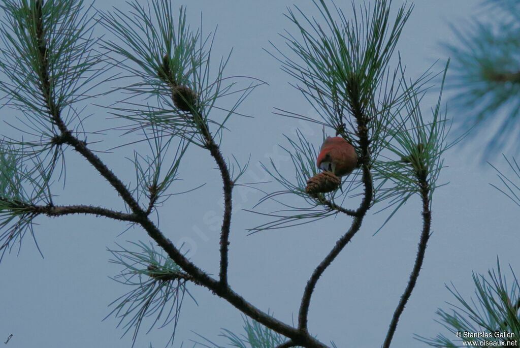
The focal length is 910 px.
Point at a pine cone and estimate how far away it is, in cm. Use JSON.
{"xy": [322, 183], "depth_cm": 130.0}
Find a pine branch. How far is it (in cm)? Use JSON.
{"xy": [356, 220], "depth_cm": 145.8}
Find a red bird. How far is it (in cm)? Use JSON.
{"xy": [337, 156], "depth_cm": 132.3}
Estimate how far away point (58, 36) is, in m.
1.462
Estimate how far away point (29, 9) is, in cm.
145.3
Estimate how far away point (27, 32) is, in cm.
145.1
